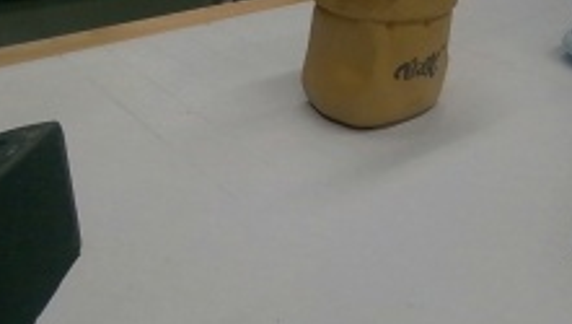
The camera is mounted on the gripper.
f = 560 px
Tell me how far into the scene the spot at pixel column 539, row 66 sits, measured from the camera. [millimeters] roughly 393 mm
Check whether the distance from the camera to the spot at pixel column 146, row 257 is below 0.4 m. yes
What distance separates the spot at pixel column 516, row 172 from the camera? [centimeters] roughly 27.4 cm
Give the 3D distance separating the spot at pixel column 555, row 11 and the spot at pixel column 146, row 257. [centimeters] roughly 44.5 cm
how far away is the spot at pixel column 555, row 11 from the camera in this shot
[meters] roughly 0.503 m
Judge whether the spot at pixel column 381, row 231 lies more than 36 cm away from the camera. no
